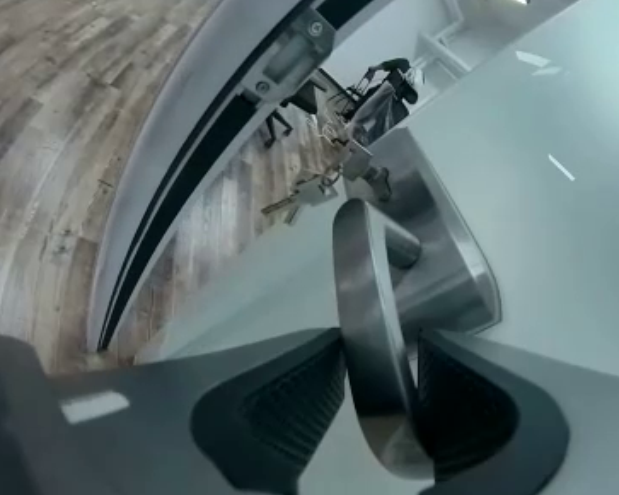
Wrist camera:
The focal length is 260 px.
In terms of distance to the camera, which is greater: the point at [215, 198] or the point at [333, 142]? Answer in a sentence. The point at [333, 142] lies farther out.
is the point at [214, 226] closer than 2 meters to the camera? yes
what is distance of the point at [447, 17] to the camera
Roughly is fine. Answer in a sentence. The depth is 2.7 meters.
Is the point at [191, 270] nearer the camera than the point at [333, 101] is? yes
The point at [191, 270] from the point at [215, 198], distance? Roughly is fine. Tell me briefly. 0.4 meters
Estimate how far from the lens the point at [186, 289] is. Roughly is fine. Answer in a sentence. Its depth is about 1.0 meters.
